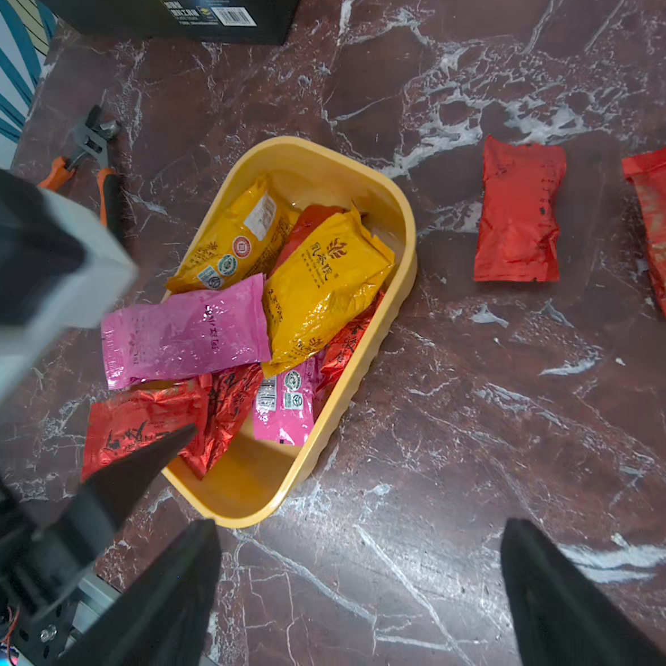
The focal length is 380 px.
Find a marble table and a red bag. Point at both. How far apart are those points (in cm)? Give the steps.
Marble table: pixel (587, 427), depth ≈ 24.5 cm
Red bag: pixel (517, 217), depth ≈ 25.0 cm
Gap across the image ≈ 13.4 cm
Depth gap = 25.0 - 24.5 = 0.5 cm
Total distance = sqrt(gap across the image^2 + depth gap^2) = sqrt(13.4^2 + 0.5^2) = 13.4 cm
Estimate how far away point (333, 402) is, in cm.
23.7
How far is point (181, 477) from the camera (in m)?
0.273
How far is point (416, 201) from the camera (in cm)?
31.0
